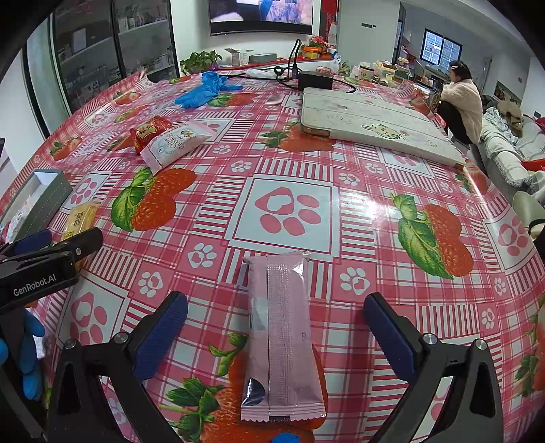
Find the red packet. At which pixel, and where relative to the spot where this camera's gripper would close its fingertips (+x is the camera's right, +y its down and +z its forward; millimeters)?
[150, 131], offset (-152, -159, 71)

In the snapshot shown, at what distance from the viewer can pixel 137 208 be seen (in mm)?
152

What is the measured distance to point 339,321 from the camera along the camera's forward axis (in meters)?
0.104

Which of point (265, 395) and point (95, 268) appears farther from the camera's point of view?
point (95, 268)

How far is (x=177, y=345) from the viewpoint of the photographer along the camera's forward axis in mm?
94

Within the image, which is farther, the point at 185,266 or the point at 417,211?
the point at 417,211

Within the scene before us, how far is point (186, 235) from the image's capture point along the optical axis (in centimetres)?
13.6

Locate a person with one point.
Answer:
[460, 99]

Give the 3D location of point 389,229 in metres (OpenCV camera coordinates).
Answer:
(0.084, -0.002, 0.138)

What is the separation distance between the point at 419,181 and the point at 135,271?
0.862 ft

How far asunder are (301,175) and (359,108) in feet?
0.642

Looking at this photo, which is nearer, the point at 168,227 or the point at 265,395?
the point at 265,395

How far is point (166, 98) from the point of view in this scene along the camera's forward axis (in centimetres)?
34.6

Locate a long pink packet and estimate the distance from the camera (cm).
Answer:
(281, 334), 8.6 cm

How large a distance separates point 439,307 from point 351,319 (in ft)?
0.221

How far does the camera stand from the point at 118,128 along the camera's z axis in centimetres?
27.7

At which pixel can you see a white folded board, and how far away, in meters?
(371, 123), 0.226 meters

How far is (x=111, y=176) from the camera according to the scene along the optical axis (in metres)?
0.185

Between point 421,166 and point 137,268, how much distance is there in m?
0.292

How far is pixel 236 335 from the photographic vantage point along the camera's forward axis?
0.328 feet

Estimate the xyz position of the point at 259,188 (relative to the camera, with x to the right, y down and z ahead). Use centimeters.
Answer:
(-1.2, -3.5, 16.2)
